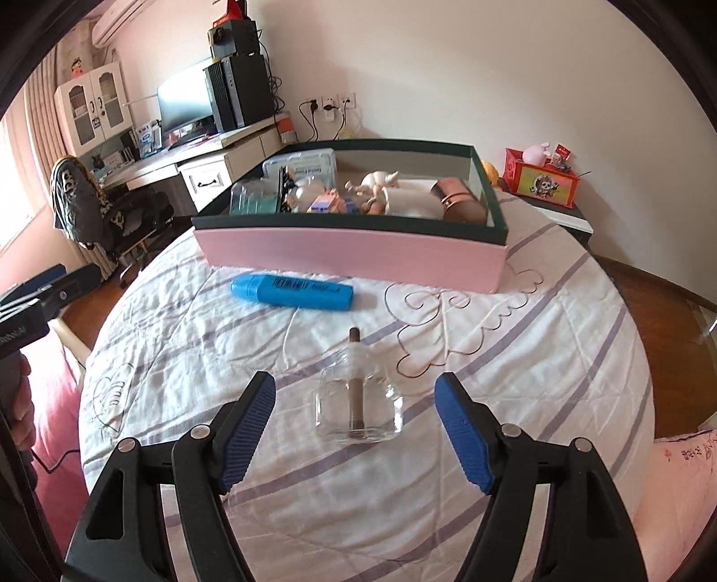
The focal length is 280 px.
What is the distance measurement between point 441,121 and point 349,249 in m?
1.220

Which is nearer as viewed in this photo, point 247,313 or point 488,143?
point 247,313

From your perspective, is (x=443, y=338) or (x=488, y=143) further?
(x=488, y=143)

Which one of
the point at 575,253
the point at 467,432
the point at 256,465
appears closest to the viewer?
the point at 467,432

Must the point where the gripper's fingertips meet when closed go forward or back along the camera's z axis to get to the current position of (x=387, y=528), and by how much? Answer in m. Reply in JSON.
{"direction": "back", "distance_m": 0.027}

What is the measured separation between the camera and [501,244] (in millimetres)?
170

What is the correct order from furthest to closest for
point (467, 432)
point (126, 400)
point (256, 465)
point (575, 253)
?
point (575, 253) → point (126, 400) → point (256, 465) → point (467, 432)

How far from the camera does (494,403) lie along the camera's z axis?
140mm

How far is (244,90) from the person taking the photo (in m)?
0.860

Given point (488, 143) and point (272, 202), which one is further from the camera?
point (488, 143)

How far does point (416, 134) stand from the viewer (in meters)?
1.107

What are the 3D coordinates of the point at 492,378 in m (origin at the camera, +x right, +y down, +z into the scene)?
(0.086, 0.044, 0.151)

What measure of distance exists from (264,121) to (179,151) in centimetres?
44.5

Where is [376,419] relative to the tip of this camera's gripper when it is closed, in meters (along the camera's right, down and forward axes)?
(0.012, 0.026, 0.014)

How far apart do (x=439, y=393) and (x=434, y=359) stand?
59 mm

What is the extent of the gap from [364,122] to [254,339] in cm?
131.9

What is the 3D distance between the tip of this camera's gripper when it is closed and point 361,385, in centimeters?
2.5

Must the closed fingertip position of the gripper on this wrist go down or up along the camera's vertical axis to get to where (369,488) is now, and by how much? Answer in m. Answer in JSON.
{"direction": "down", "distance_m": 0.056}

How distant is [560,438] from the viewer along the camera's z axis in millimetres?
114

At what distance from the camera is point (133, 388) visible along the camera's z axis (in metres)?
0.164

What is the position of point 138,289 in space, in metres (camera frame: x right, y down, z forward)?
(-0.250, -0.020, 0.250)

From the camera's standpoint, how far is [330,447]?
13.6 centimetres

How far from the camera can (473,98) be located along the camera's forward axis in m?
0.886

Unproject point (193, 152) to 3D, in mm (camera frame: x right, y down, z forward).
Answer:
(-670, -648, 882)

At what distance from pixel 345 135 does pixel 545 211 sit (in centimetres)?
94.9

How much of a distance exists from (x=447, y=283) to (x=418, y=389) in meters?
0.091

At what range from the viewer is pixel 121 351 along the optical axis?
0.631ft
